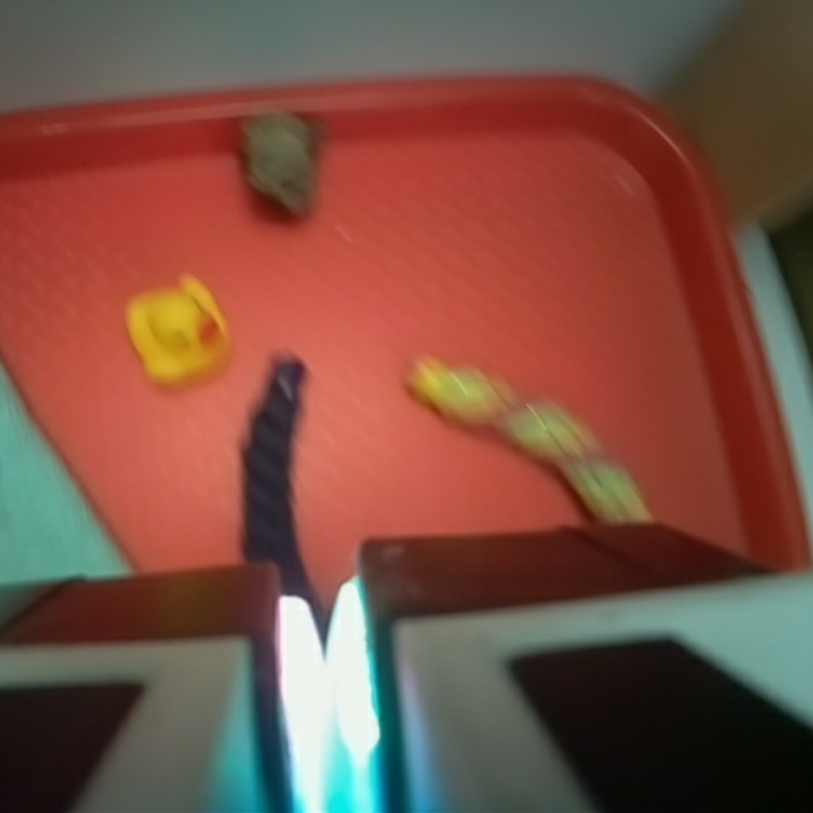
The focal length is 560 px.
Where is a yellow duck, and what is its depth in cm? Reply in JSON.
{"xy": [178, 331], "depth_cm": 18.7}
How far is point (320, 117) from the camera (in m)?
0.200
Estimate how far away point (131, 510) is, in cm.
18.4
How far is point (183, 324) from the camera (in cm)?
18.8
